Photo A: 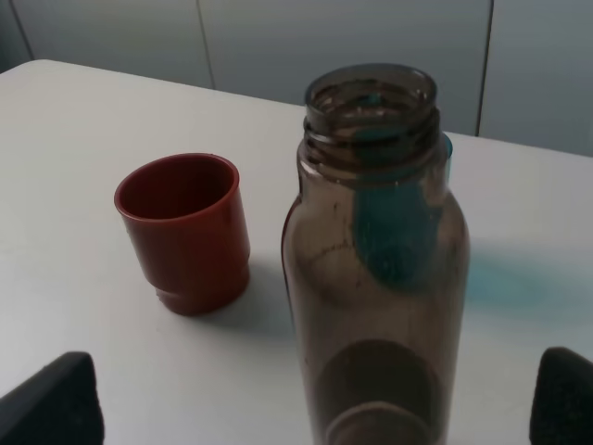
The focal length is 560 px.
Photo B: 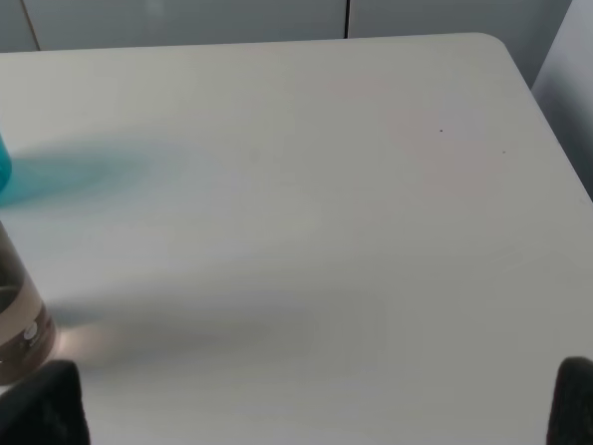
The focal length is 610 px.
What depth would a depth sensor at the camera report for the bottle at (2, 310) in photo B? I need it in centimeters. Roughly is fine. about 34 cm
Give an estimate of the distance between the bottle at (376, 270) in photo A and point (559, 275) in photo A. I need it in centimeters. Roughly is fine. about 28 cm
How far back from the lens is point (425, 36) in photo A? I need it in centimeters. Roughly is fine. about 68 cm
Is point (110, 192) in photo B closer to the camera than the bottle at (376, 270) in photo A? nope
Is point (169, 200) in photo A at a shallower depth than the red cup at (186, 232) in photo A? nope
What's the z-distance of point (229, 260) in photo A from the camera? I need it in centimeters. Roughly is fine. about 37 cm
